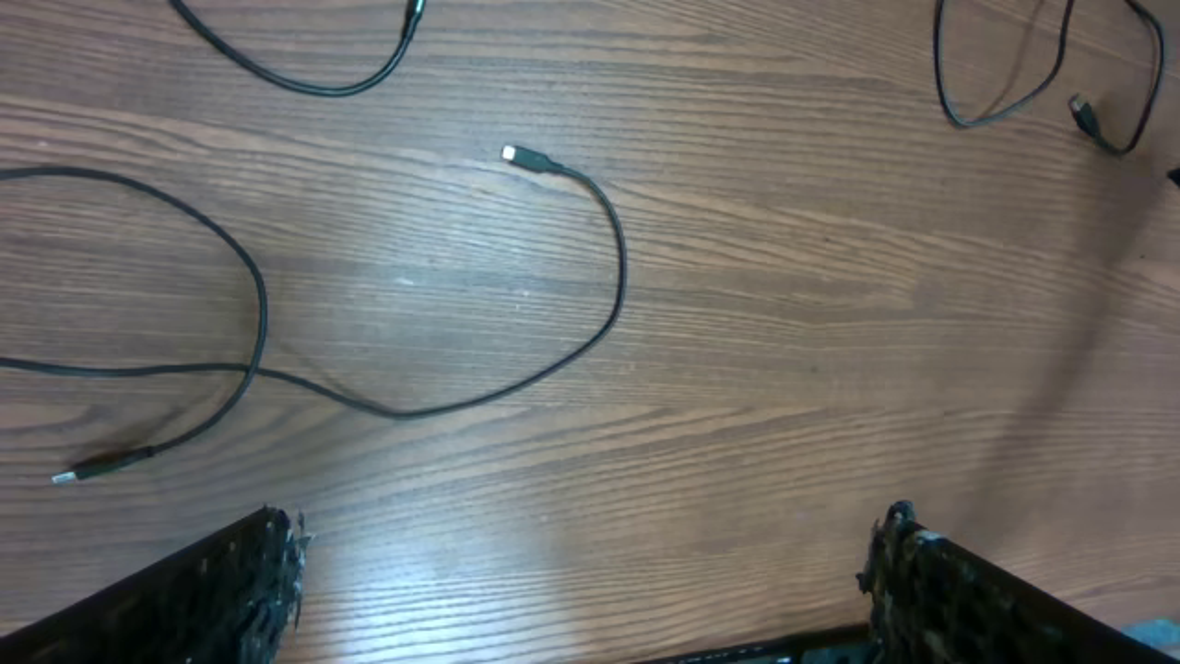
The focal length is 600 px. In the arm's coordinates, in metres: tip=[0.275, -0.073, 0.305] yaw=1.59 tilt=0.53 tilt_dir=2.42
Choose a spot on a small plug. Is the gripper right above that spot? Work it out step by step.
Small plug: pixel (522, 157)
Spot straight below the gripper: (407, 349)
Gap right in the image ≈ 0.074 m
Gap up in the image ≈ 0.128 m
Image right, in the arm's axes = (cos(yaw), sin(yaw)) = (cos(1.59), sin(1.59)) = (-0.019, 1.000)
Image up, in the arm's axes = (-sin(yaw), cos(yaw)) = (-1.000, -0.019)
Move = gap right × image right + gap up × image up = 0.074 × (-0.019, 1.000) + 0.128 × (-1.000, -0.019) = (-0.129, 0.072) m
Target = tip + move = (0.275, -0.073) + (-0.129, 0.072) = (0.146, -0.001) m
Distance to move = √((-0.129)² + 0.072²) = 0.148 m
Lined up (within 0.02 m)? 0.148 ≥ 0.02, so no
